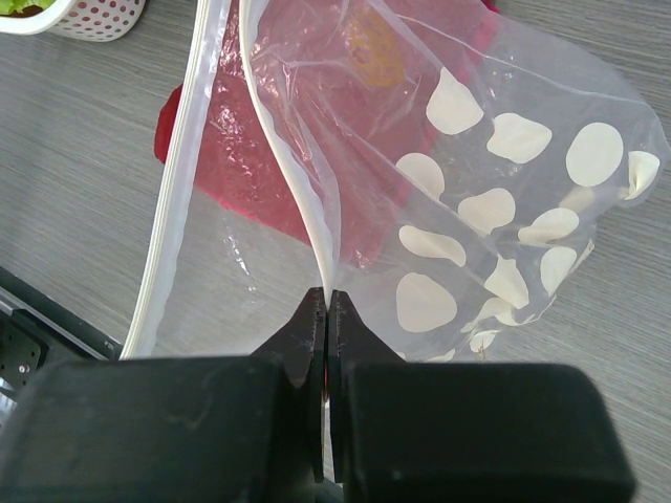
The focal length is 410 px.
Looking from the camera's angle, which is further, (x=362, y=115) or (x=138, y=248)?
(x=138, y=248)

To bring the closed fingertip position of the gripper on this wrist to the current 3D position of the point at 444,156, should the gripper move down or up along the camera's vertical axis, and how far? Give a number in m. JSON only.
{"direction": "up", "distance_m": 0.086}

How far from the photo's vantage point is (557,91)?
27.9 centimetres

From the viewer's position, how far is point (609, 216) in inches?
11.14

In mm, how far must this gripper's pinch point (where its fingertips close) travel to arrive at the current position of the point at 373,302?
184

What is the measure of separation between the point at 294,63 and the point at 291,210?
113 mm

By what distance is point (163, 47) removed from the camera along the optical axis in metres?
0.396

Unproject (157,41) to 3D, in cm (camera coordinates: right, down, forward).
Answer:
(-17.5, -20.5, 39.7)

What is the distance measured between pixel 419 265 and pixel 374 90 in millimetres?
134

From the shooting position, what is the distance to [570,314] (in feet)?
0.967

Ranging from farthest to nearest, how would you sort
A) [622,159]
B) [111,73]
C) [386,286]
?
[111,73] > [386,286] > [622,159]

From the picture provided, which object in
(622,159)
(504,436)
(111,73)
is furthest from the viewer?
(111,73)

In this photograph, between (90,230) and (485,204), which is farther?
(90,230)

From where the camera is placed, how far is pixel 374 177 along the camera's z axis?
30.3 centimetres

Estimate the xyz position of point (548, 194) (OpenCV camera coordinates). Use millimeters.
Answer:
(144, -38, 277)

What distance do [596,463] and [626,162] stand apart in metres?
0.296

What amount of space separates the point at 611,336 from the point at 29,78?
0.621m

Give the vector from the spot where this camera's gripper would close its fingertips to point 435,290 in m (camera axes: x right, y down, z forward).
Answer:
(0.078, 0.012, 0.164)

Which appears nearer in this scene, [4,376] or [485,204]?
[485,204]

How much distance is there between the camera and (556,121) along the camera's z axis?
277mm

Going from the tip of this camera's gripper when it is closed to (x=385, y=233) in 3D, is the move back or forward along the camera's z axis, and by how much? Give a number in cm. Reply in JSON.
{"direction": "forward", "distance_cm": 16.2}

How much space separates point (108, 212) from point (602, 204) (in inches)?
17.66

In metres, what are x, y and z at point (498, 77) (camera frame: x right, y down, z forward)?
(0.114, -0.123, 0.288)

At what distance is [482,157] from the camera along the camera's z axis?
292 millimetres

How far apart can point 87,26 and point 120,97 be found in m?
0.069

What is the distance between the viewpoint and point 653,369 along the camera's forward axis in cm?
28.0

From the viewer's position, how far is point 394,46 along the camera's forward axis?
0.959 ft
